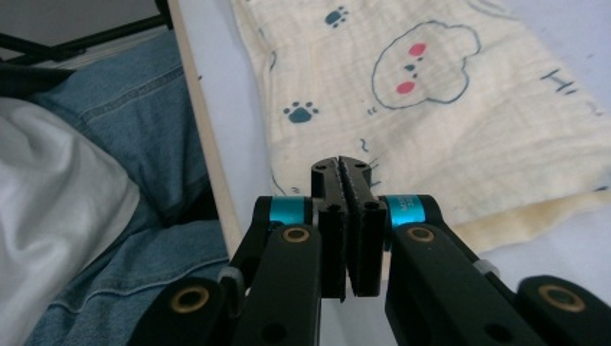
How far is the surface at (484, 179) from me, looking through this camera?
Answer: ~0.136 meters.
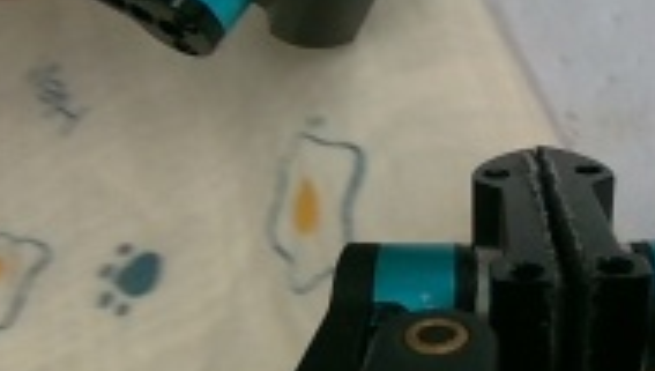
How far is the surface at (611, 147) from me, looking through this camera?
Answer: ~0.140 meters.
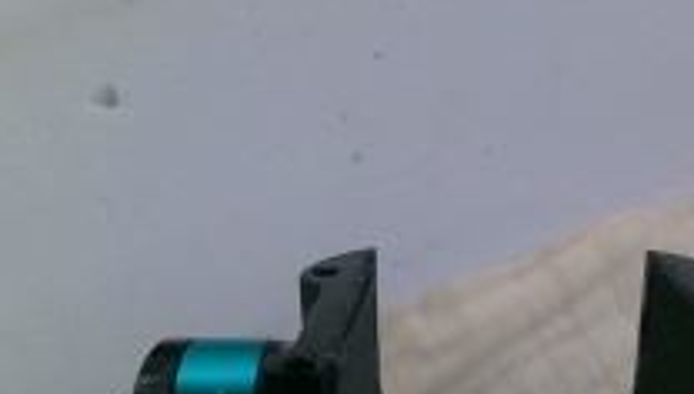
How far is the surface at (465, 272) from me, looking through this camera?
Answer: ~0.157 meters.
